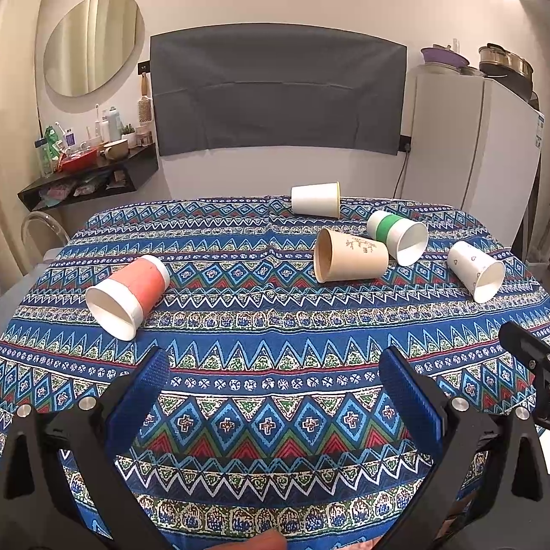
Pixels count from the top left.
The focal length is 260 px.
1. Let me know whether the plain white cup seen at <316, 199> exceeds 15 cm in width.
no
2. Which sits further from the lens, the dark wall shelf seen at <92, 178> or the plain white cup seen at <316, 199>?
dark wall shelf
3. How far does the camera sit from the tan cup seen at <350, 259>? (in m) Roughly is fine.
0.31
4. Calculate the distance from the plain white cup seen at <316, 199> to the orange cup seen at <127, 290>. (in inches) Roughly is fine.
14
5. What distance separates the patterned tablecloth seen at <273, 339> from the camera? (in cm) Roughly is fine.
27
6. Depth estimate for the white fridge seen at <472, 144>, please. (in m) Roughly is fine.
0.67
